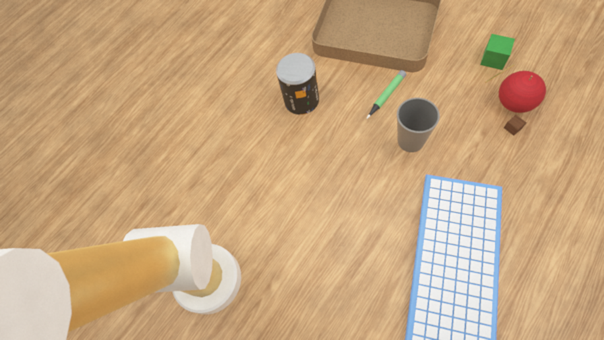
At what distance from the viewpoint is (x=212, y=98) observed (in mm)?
860

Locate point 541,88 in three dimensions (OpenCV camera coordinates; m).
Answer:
(0.428, -0.146, 0.702)

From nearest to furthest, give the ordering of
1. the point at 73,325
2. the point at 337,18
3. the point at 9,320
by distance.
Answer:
the point at 9,320
the point at 73,325
the point at 337,18

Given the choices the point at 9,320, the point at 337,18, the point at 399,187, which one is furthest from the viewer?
the point at 337,18

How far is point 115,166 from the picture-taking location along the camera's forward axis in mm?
814

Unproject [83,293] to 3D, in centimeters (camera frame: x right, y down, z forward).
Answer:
(-17.0, 9.6, 30.6)

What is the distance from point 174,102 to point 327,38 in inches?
14.63

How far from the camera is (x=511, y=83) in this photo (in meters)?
0.717

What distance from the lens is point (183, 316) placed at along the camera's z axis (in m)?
0.670

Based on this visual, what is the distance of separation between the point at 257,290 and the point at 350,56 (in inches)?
20.19

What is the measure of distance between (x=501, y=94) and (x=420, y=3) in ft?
1.019

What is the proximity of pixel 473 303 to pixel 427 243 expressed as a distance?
0.367 ft

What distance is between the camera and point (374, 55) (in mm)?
818

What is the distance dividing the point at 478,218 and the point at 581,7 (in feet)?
1.834

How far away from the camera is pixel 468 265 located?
2.085ft

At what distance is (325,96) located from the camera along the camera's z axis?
2.714ft

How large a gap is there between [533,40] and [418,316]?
2.043ft

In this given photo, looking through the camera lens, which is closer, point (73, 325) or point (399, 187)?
point (73, 325)

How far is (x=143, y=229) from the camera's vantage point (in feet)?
1.751

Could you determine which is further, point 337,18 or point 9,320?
point 337,18

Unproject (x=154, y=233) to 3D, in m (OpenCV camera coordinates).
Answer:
(-0.193, 0.084, 0.516)

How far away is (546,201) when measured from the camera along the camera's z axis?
0.682 meters
